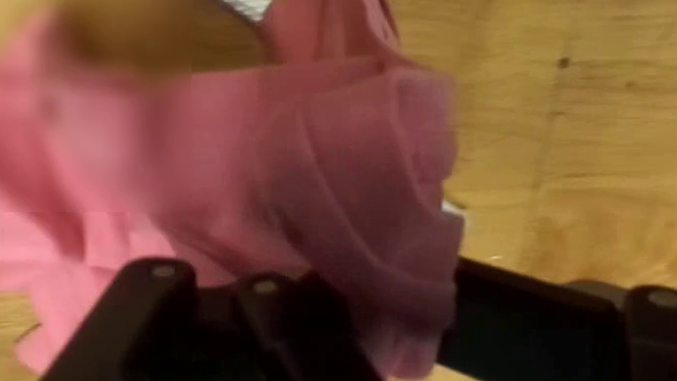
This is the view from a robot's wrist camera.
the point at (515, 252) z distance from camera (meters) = 0.44
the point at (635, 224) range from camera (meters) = 0.45
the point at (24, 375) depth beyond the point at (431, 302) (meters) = 0.29
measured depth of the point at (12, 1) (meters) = 0.32
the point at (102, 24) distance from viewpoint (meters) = 0.33
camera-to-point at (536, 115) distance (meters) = 0.40
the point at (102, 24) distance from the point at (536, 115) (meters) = 0.23
